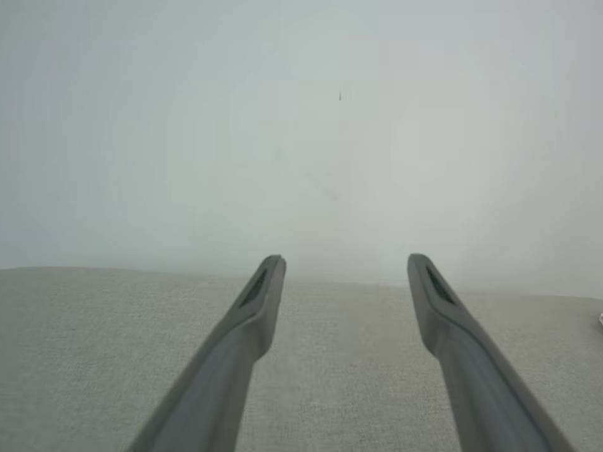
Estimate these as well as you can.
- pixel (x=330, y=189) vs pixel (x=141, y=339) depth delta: 25 cm
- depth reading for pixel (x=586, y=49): 47 cm
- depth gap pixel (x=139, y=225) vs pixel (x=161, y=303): 19 cm
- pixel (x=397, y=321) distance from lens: 34 cm
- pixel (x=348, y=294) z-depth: 38 cm
